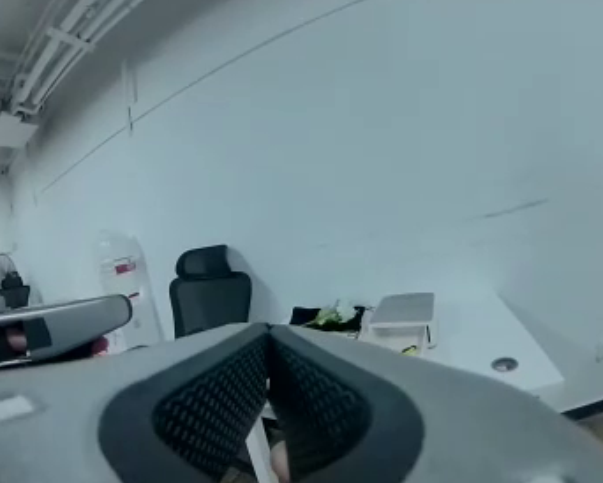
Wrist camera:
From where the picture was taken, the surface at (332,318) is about 108 cm away.
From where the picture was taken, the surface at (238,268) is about 142 cm away.
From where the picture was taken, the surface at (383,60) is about 97 cm away.
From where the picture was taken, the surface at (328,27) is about 101 cm away.
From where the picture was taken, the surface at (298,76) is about 112 cm away.
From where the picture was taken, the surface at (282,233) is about 129 cm away.
